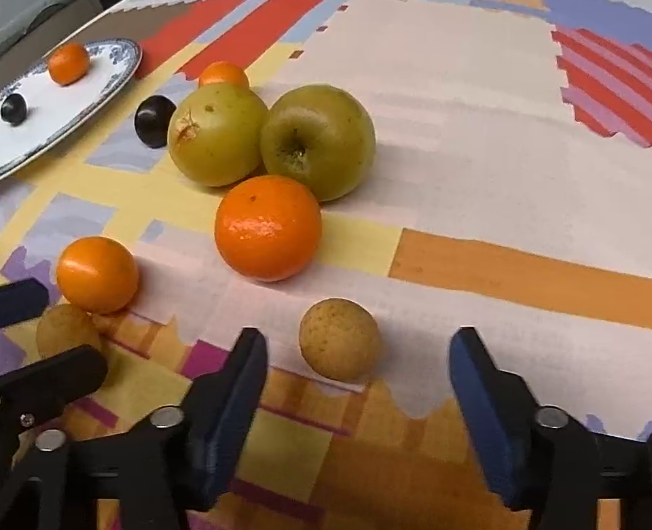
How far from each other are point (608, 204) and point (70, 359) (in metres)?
0.234

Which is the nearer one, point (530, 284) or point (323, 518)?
point (323, 518)

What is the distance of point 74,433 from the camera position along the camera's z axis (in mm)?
133

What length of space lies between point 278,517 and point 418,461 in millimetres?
48

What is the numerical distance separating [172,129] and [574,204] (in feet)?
0.618

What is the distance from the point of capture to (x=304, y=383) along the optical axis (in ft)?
0.458

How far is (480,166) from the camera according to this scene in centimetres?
18.9

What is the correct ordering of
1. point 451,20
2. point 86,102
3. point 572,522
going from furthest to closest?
point 451,20
point 86,102
point 572,522

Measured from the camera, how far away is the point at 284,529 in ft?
0.365

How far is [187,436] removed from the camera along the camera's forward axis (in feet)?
0.254

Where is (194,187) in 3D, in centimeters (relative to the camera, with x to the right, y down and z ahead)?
(-6.7, -3.8, 20.2)

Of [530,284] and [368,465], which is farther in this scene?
[530,284]

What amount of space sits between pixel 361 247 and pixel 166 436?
114mm

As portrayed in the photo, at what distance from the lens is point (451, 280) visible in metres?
0.156

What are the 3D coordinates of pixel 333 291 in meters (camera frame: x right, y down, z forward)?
(0.003, 0.010, 0.159)

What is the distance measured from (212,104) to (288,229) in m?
0.070

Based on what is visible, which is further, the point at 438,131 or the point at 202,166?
the point at 438,131

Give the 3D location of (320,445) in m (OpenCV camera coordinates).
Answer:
(-0.002, 0.058, 0.127)

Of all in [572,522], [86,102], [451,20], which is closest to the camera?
[572,522]

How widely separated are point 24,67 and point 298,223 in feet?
6.651

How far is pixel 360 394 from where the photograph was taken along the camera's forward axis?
5.32 inches

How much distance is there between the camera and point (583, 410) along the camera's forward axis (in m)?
0.119

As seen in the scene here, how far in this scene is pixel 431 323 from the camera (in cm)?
14.7
